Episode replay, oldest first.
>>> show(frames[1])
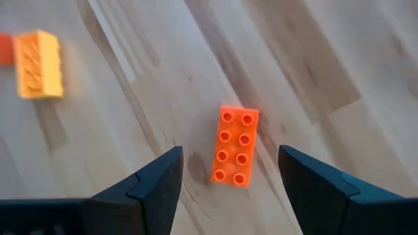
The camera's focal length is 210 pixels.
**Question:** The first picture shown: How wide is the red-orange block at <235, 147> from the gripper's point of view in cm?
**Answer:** 3.2 cm.

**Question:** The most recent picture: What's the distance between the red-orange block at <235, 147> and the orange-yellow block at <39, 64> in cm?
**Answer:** 21.4 cm.

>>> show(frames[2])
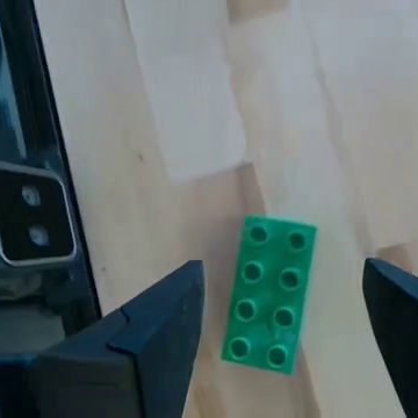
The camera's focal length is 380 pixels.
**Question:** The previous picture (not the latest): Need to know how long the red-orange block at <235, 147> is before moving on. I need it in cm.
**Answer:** 6.3 cm.

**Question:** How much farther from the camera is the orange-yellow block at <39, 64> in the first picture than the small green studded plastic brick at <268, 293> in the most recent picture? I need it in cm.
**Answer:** 5.5 cm.

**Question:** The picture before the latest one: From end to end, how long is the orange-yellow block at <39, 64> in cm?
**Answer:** 6.6 cm.

